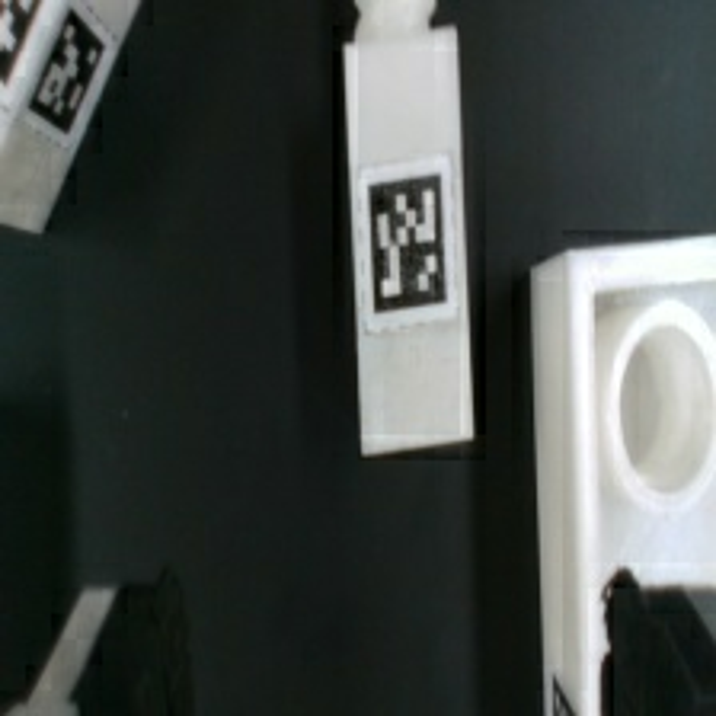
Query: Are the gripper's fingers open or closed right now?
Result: The gripper is open.
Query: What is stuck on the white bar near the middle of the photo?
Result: A black-and-white patterned marker
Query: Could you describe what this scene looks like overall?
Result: Several white parts lie on a dark surface, some carrying black-and-white square-patterned markers. One is a long bar with a rounded knob at its top end, and another has raised walls and a round ring inside. Part of a similar marked piece shows in the upper left corner.
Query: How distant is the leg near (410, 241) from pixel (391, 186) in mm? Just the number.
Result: 10
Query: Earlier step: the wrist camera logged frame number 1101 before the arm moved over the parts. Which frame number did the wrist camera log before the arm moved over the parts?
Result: It logged frame number 1101.
